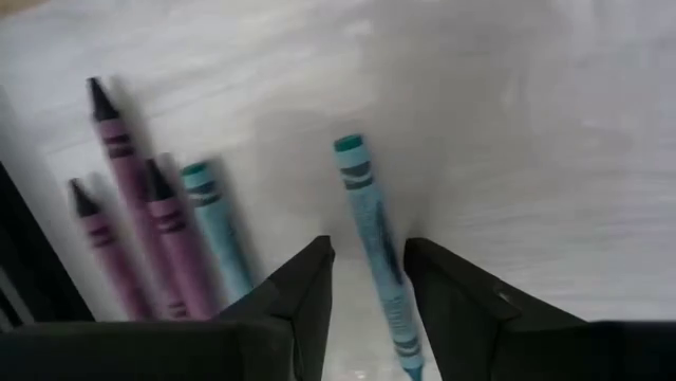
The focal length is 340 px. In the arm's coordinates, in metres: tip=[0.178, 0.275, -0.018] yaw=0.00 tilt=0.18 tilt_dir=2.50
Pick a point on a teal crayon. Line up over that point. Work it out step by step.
Teal crayon: pixel (375, 240)
Spot straight below the gripper: (372, 253)
Gap right in the picture ≈ 0.001 m
Gap up in the picture ≈ 0.005 m
Picture right, in the arm's axes = (cos(yaw), sin(yaw)) = (cos(0.00), sin(0.00)) = (1.000, 0.000)
Picture up, in the arm's axes = (-sin(yaw), cos(yaw)) = (0.000, 1.000)
Move = gap right × picture right + gap up × picture up = 0.001 × (1.000, 0.000) + 0.005 × (0.000, 1.000) = (0.001, 0.005) m
Goal = tip + move = (0.178, 0.275) + (0.001, 0.005) = (0.179, 0.280) m
Length of the move = √(0.001² + 0.005²) = 0.005 m
Lined up before the move (within 0.02 m)? 0.005 < 0.02, so yes
